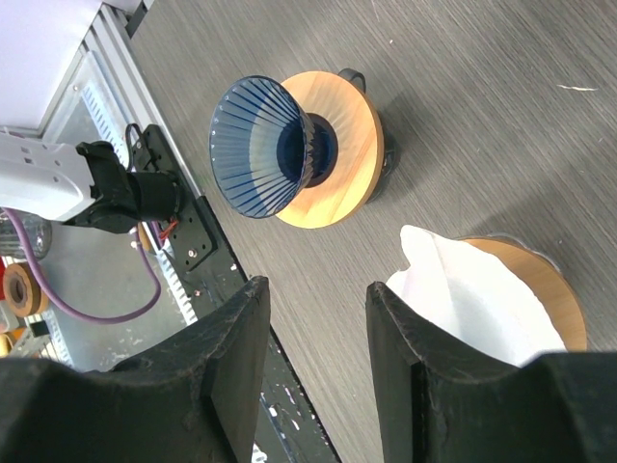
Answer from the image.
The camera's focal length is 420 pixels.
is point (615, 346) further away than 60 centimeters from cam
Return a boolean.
false
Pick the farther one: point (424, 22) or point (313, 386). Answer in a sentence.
Between point (424, 22) and point (313, 386), the more distant from the lens is point (313, 386).
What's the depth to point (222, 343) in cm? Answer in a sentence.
Looking through the camera, point (222, 343) is about 8.7 centimeters away.
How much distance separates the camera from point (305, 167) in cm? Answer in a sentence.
From the viewpoint of this photo, point (305, 167) is 27.0 centimeters away.
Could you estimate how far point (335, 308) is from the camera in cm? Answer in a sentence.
From the lens, point (335, 308) is about 43.5 centimeters away.
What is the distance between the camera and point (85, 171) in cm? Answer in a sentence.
The distance between the lens and point (85, 171) is 43.0 centimeters.
